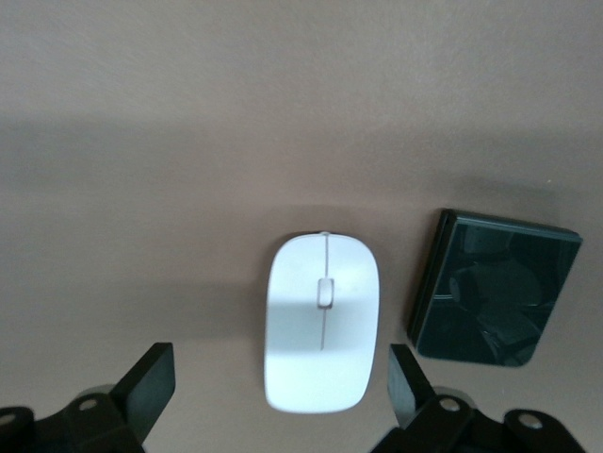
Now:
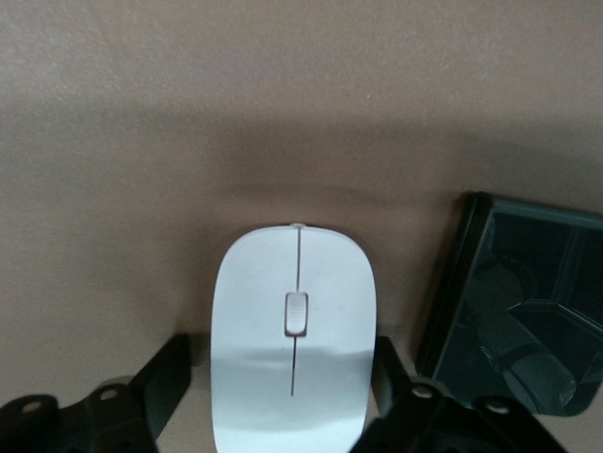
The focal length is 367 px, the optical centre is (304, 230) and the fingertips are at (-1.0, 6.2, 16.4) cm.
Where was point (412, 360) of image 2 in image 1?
[404, 328]
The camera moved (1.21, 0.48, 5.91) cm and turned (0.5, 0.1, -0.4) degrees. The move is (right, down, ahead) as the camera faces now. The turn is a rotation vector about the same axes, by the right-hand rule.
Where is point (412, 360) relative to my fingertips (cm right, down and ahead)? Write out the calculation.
Same point in image 1: (404, 328)
Lens distortion: small
Without the rotation = (404, 328) rotated by (-0.5, -0.1, 0.4) degrees = (403, 332)
Shift in y = 332 - 360 = -28 px
Pixels from centre = 332 - 230 = 102 px
Depth = (focal length × move down - pixels from centre × move ahead) / shift = (367 × 0.48 - 102 × 5.91) / (-28) = (176.16 - 602.82) / (-28) = -426.66 / (-28) = 15.2 cm
Right of the camera = (x - centre x) × depth / focal length = (412 - 304) × 15.2 / 367 = 4.5 cm
Down from the camera = (y - centre y) × depth / focal length = (360 - 230) × 15.2 / 367 = 5.4 cm
From the fingertips = (right, down, depth) - fingertips = (4.5, 5.4, 15.2) - (-1.0, 6.2, 16.4) = (5.5, -0.8, -1.2) cm
If I closed now, would that point be between the fingertips? no
